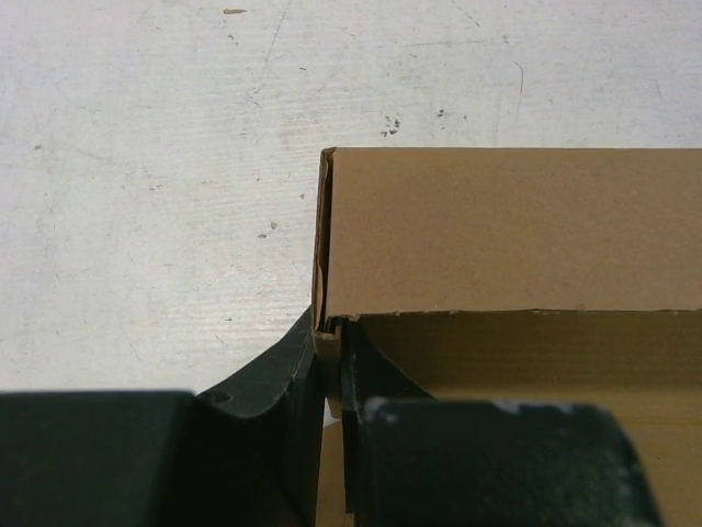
**What is the distance between the camera and the surface at <125, 126>?**
Around 0.217 m.

**How far does the surface at <136, 110> lie from the point of view of this shot?**
Around 0.219 m.

**how far away is the surface at <320, 126> from the camera in this shot**
Around 0.214 m.

**Depth of the surface at <249, 91> from the viewer?**
Around 0.221 m.

**How far is the surface at <224, 270> from me, looking through this camera?**
Around 0.195 m.

**What's the range from the camera to the surface at <100, 192>?**
Around 0.207 m.

